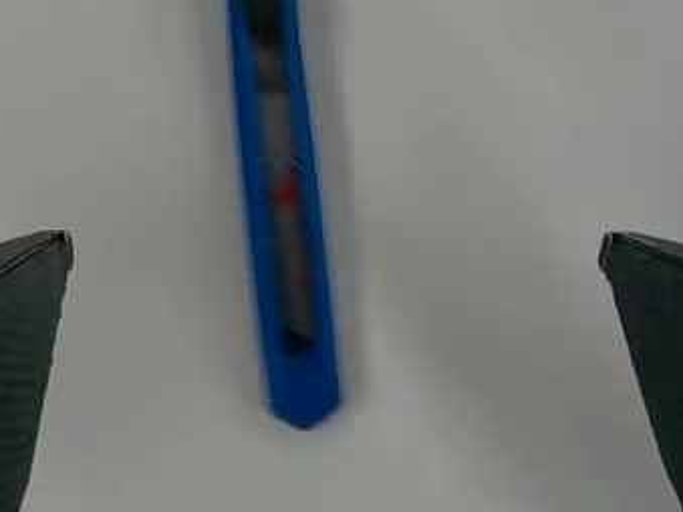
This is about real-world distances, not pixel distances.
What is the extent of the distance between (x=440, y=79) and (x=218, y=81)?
49mm

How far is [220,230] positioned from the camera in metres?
0.167

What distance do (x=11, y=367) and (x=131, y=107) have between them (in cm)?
10.6

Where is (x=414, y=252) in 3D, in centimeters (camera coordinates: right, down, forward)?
(1.4, -0.1, 16.5)

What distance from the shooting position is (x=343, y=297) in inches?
6.49

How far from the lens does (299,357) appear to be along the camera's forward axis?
160mm

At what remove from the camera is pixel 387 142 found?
172mm

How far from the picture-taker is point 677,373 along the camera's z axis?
0.090m

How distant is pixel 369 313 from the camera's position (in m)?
0.163

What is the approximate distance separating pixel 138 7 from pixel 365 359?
0.097 metres

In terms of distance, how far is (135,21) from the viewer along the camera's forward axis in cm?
18.0

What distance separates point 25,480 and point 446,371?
0.089 m

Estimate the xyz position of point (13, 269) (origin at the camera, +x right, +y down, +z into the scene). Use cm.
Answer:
(-3.4, 0.1, 8.1)

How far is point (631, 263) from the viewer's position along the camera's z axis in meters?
0.099

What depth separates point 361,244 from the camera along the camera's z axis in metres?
0.167

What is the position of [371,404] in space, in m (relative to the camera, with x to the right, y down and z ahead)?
(0.006, 0.028, 0.158)
